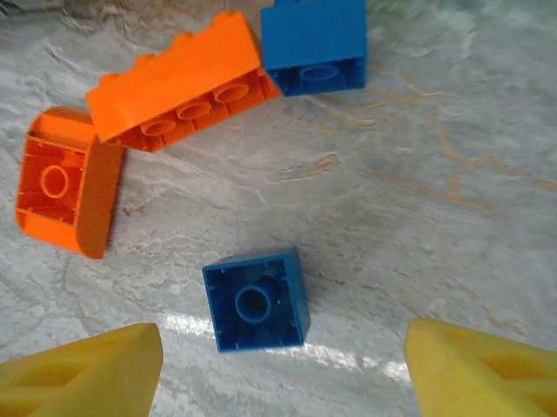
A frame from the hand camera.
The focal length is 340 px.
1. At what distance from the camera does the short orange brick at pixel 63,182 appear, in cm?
13.8
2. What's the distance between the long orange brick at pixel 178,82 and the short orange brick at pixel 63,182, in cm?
6.9
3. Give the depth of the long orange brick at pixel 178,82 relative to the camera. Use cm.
11.1
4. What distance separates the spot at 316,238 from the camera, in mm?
135
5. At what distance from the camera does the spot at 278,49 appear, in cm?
10.3
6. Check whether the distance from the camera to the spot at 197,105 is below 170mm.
yes
